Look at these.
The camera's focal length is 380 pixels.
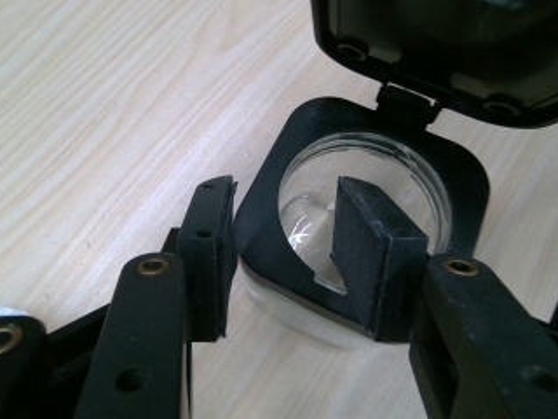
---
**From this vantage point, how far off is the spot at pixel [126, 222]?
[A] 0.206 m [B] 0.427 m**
[A]

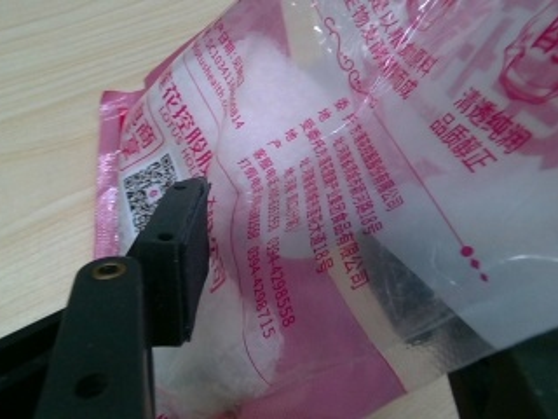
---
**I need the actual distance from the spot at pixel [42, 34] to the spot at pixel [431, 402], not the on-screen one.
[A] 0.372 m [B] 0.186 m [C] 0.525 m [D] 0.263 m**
[D]

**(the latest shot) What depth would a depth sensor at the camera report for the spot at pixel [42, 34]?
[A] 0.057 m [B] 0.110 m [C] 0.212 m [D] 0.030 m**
[C]

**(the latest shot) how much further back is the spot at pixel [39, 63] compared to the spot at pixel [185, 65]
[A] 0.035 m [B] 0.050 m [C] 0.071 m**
[C]

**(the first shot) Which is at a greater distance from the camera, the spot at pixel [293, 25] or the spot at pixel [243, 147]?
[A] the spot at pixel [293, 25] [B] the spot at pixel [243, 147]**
[A]

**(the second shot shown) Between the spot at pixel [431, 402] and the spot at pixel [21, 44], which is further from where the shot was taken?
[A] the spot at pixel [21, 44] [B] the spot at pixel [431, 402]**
[A]

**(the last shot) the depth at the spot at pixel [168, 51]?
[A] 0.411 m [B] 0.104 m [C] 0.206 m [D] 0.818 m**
[C]

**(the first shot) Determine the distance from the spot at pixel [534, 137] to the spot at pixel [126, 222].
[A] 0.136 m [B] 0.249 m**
[B]

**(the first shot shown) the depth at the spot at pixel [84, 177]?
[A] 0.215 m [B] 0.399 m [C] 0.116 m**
[A]

